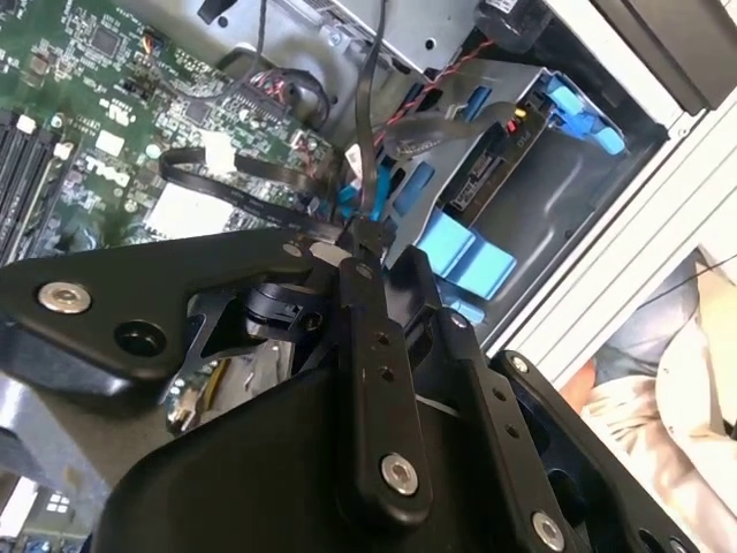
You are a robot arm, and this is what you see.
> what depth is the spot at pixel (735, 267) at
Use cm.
Roughly 67.4 cm.
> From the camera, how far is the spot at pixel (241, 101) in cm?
Around 28.8 cm.
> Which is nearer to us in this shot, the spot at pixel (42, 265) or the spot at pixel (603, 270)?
The spot at pixel (42, 265) is in front.
